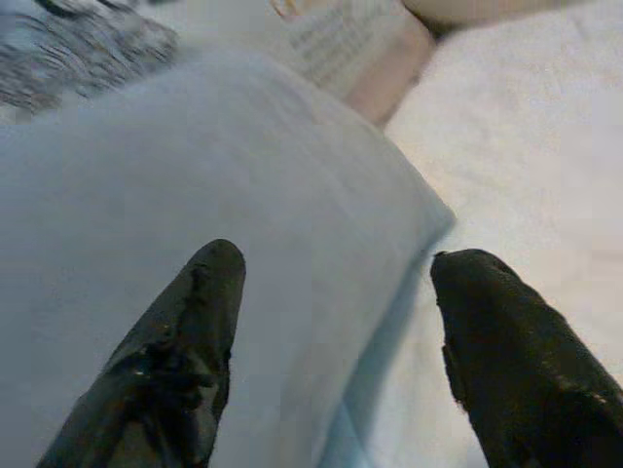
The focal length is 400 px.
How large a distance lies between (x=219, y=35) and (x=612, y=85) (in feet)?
1.46

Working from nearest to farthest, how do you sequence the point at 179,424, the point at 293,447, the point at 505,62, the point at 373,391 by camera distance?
1. the point at 179,424
2. the point at 293,447
3. the point at 373,391
4. the point at 505,62

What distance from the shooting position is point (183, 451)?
0.204ft

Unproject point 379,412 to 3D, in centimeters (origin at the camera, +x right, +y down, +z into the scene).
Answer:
(4.0, 10.6, 22.2)

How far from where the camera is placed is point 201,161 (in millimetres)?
196

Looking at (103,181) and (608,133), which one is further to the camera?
(608,133)

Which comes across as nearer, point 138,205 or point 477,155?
point 138,205

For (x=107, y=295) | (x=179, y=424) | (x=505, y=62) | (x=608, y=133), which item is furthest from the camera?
(x=505, y=62)

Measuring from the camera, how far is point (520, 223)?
0.31 meters

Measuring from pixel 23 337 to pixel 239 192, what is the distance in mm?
105

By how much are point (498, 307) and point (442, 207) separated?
0.30 metres

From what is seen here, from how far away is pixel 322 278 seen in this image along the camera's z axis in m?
0.21

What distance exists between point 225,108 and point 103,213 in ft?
0.33

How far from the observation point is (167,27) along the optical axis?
35.8 centimetres

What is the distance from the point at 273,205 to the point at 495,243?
193 mm

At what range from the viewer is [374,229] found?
257 millimetres

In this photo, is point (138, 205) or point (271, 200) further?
point (271, 200)

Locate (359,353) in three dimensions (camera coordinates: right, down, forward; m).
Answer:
(0.030, 0.076, 0.236)

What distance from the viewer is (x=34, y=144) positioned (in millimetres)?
172

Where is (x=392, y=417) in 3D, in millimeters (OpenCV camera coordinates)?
(46, 106, 217)

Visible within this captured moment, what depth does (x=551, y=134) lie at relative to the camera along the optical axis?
407 millimetres

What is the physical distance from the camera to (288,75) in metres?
0.28

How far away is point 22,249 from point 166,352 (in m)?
0.11
